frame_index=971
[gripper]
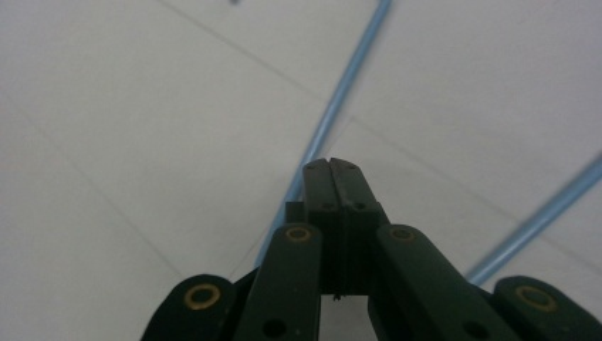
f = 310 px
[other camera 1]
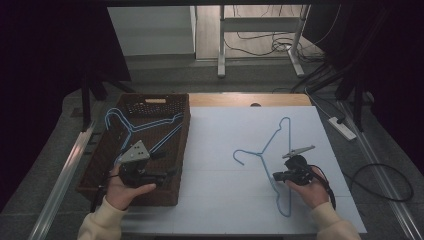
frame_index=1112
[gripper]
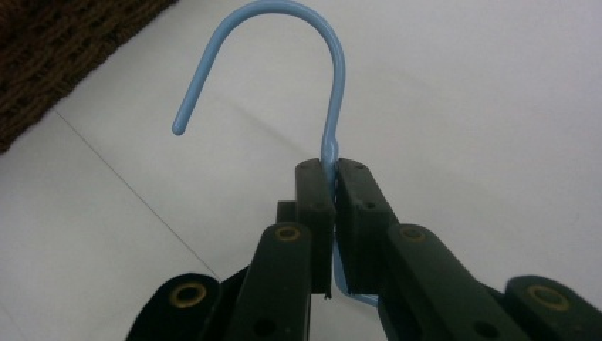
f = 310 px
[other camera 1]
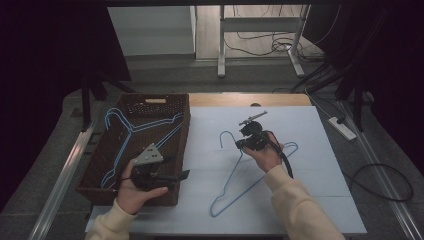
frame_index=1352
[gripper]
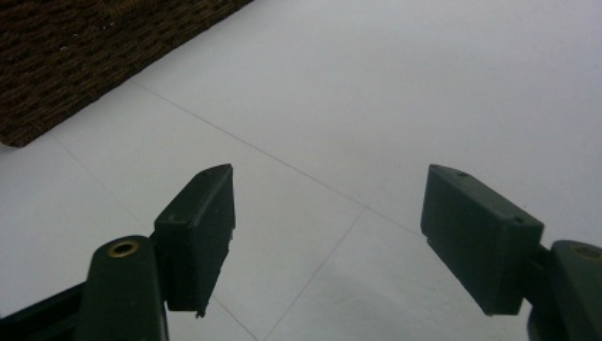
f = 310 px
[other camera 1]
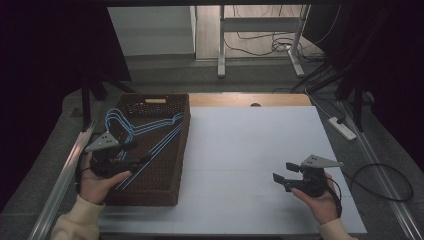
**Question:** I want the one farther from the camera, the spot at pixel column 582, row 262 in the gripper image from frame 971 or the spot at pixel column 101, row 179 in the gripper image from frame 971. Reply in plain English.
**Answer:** The spot at pixel column 101, row 179 in the gripper image from frame 971 sits farther back.

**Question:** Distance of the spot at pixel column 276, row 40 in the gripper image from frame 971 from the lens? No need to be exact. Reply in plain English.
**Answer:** The spot at pixel column 276, row 40 in the gripper image from frame 971 sits about 140 millimeters away.

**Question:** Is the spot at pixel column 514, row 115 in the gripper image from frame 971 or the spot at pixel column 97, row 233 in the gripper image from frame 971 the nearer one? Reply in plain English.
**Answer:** The spot at pixel column 514, row 115 in the gripper image from frame 971 is closest.

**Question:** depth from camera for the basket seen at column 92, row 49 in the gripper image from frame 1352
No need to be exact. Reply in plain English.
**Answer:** Roughly 296 millimeters from the viewpoint.

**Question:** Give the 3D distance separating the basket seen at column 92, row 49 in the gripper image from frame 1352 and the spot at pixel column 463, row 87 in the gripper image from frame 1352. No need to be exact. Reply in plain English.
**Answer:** Around 335 millimeters.

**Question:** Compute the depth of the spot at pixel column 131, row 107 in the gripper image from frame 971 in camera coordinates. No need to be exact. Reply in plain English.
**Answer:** The camera is 147 millimeters from the spot at pixel column 131, row 107 in the gripper image from frame 971.

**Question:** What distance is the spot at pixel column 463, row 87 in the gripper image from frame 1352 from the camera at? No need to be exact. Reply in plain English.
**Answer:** Depth: 233 millimeters.

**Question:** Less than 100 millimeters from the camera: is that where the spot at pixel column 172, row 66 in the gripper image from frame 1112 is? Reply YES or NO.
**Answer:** NO

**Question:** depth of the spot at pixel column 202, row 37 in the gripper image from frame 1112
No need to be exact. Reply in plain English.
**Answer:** 210 millimeters or so.

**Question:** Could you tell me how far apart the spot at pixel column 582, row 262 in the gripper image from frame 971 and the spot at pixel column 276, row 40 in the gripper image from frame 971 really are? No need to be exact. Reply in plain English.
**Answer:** My estimate is 140 millimeters.

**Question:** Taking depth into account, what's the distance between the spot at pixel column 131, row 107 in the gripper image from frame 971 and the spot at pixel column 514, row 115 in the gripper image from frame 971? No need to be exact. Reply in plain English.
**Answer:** It comes to 163 millimeters.

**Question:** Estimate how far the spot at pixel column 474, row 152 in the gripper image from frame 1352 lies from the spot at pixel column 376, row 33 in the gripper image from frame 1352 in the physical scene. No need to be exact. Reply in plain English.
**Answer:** They're about 167 millimeters apart.

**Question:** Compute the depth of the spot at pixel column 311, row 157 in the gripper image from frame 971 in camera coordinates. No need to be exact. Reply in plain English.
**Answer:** Roughly 124 millimeters.

